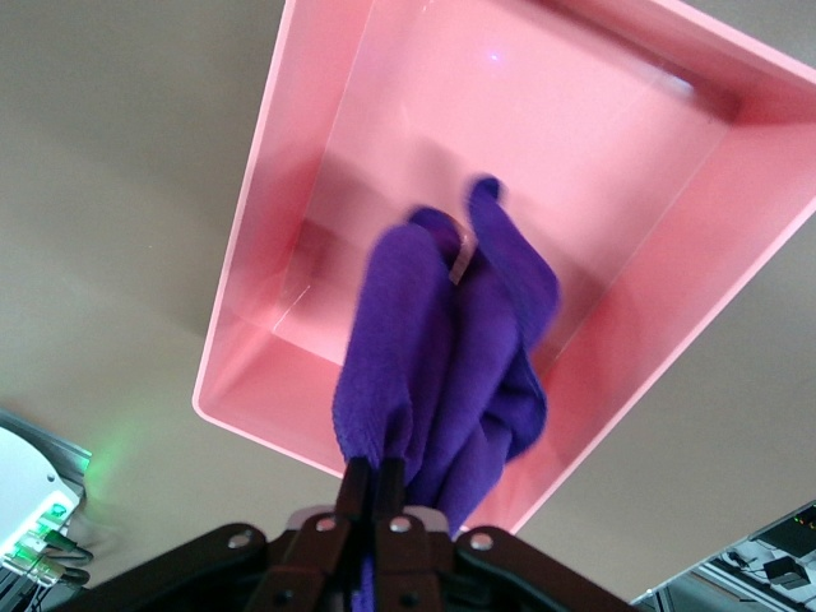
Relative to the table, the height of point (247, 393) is 71 millimetres.
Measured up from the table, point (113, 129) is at 0 millimetres.
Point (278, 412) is 75 millimetres above the table.
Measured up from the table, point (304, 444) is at 92 millimetres.
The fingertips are 221 millimetres off the table.
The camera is 331 millimetres above the table.
